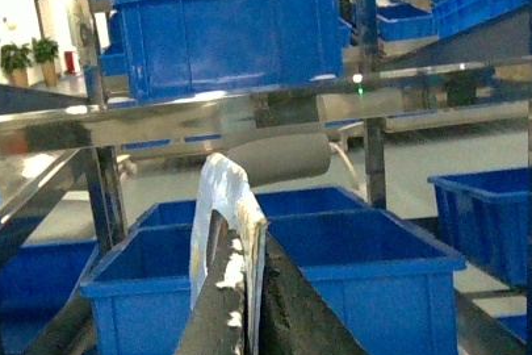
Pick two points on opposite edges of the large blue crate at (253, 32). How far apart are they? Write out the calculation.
True size: about 31.9 cm
Endpoints: (125, 48), (336, 23)
Size in pixels = sqrt((336 - 125)^2 + (48 - 23)^2) = 212 px
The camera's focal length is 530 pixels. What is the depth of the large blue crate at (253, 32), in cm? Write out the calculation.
Distance from the camera = focal length * true size / size in pixels = 530 * 31.9 / 212 = 79.8 cm
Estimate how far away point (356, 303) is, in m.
0.632
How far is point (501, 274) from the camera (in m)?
1.002
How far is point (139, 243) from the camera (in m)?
0.974
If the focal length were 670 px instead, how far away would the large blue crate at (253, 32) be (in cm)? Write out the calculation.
Distance from the camera = focal length * true size / size in pixels = 670 * 31.9 / 212 = 100.8 cm
